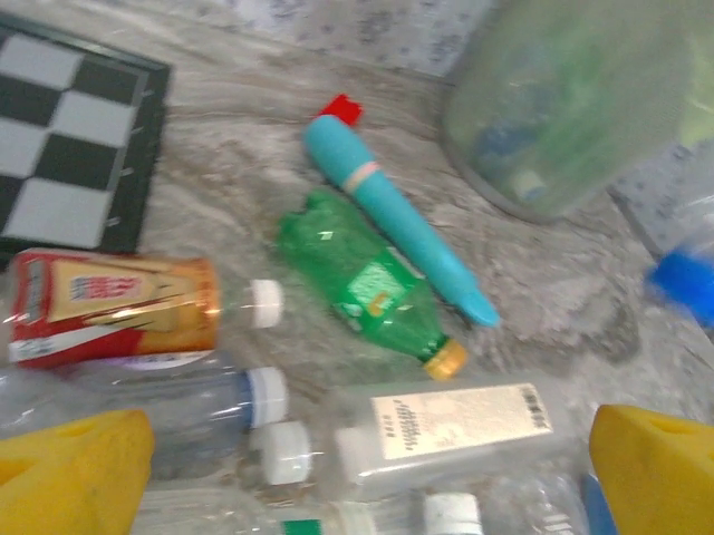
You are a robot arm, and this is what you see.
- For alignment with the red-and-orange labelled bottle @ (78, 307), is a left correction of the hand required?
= Yes.
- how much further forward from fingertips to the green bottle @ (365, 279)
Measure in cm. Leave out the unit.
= 18.8
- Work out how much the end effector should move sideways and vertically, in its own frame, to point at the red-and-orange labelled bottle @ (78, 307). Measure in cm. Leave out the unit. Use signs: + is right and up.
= [-13.3, -3.1]
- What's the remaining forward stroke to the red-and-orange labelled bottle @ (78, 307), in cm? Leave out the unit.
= 10.2
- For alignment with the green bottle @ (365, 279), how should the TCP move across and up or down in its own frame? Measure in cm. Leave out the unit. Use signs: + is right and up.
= [-0.2, -5.9]
